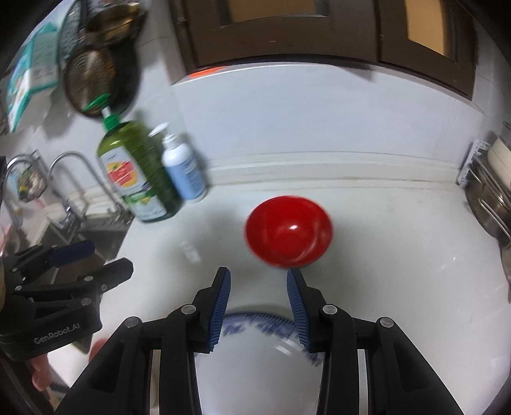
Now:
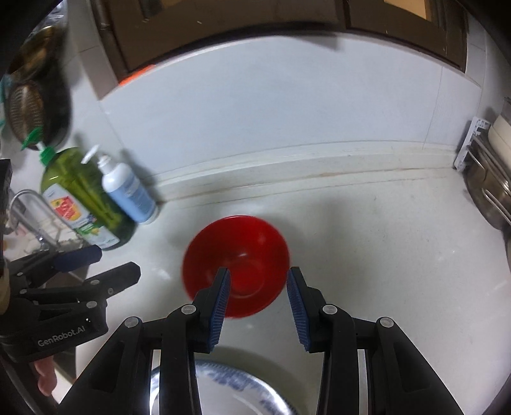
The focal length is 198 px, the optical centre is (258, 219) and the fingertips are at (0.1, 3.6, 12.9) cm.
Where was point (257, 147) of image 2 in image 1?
[300, 148]
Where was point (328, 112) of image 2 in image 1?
[358, 127]
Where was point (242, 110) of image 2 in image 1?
[294, 117]
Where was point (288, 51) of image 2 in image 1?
[335, 77]
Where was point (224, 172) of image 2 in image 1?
[270, 166]
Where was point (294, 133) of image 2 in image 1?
[330, 141]
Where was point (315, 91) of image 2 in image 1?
[351, 110]
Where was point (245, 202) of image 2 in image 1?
[284, 192]
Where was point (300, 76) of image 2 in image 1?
[341, 97]
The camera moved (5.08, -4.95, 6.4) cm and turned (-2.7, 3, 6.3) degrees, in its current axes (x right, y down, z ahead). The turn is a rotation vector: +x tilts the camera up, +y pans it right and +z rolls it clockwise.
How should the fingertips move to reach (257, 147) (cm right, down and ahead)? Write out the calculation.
Match in image 1: (300, 148)
Lens distortion: too large to triangulate
Depth by eye: about 30.8 cm
Right of the camera: about -0.1 cm
Down from the camera: about -11.8 cm
Offset = (right, down, depth) - fingertips = (-0.1, -11.8, 30.8) - (0.1, 3.6, 12.9) = (-0.2, -15.4, 17.9) cm
Would closing now pinch that exact spot? no
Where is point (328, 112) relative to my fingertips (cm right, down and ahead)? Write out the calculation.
Match in image 1: (358, 127)
Lens distortion: too large to triangulate
Depth by eye: about 25.7 cm
Right of the camera: about 10.6 cm
Down from the camera: about -16.3 cm
Offset = (right, down, depth) - fingertips = (10.6, -16.3, 25.7) - (0.1, 3.6, 12.9) = (10.5, -19.9, 12.8) cm
Would closing now pinch that exact spot? no
